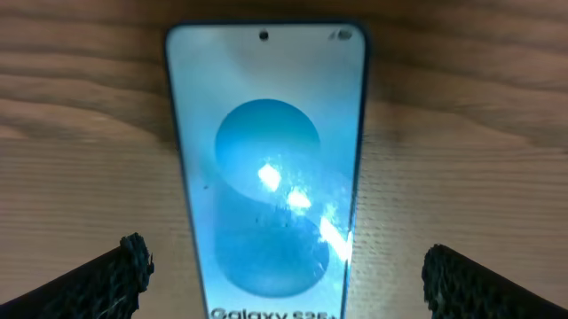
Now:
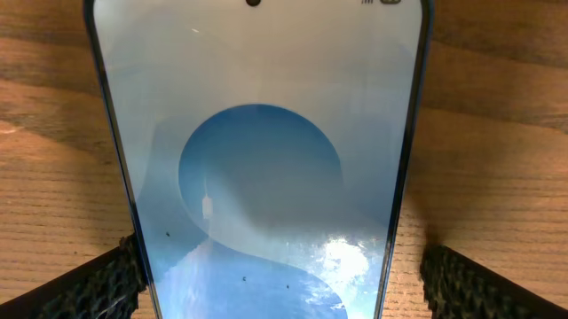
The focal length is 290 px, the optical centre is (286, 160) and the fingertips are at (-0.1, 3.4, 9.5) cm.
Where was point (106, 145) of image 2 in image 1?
[167, 128]
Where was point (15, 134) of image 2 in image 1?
[106, 121]
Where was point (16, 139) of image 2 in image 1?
[106, 124]
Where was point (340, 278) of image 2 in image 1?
[322, 218]
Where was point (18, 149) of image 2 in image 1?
[106, 131]
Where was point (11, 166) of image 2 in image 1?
[100, 142]
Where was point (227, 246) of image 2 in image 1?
[245, 196]
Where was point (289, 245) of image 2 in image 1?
[286, 194]
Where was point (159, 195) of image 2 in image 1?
[202, 160]
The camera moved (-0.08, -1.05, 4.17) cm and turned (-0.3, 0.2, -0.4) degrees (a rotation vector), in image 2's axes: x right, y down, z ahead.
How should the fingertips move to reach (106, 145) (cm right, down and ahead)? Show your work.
In image 1: (167, 128)
Lens distortion: small
With the camera's turn undone = (167, 128) rotated by (0.3, -0.2, 0.4) degrees = (166, 126)
Disparity in x = 166 − 106 = 60 px
Pixels from centre = 166 − 286 = -120 px
Depth = (focal length × move right − pixels from centre × move ahead) / disparity = (290 × (-0.08) − (-120) × 4.17) / 60 = (-23.2 − (-500.4)) / 60 = 477.2 / 60 = 8.0 cm
Right of the camera = (x − centre x) × depth / focal length = (106 − 286) × 8.0 / 290 = -5.0 cm
Down from the camera = (y − centre y) × depth / focal length = (145 − 160) × 8.0 / 290 = -0.4 cm
Offset = (right, down, depth) − fingertips = (-5.0, -0.4, 8.0) − (-0.1, 3.4, 9.5) = (-4.9, -3.8, -1.5) cm
Would the fingertips close on that exact spot? no
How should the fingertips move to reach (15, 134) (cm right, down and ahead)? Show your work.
In image 1: (106, 121)
Lens distortion: small
With the camera's turn undone = (106, 121) rotated by (0.3, -0.2, 0.4) degrees = (105, 118)
Disparity in x = 105 − 15 = 90 px
Pixels from centre = 105 − 286 = -181 px
Depth = (focal length × move right − pixels from centre × move ahead) / disparity = (290 × (-0.08) − (-181) × 4.17) / 90 = (-23.2 − (-754.77)) / 90 = 731.57 / 90 = 8.1 cm
Right of the camera = (x − centre x) × depth / focal length = (15 − 286) × 8.1 / 290 = -7.6 cm
Down from the camera = (y − centre y) × depth / focal length = (134 − 160) × 8.1 / 290 = -0.7 cm
Offset = (right, down, depth) − fingertips = (-7.6, -0.7, 8.1) − (-0.1, 3.4, 9.5) = (-7.5, -4.1, -1.4) cm
Would the fingertips close on that exact spot? no
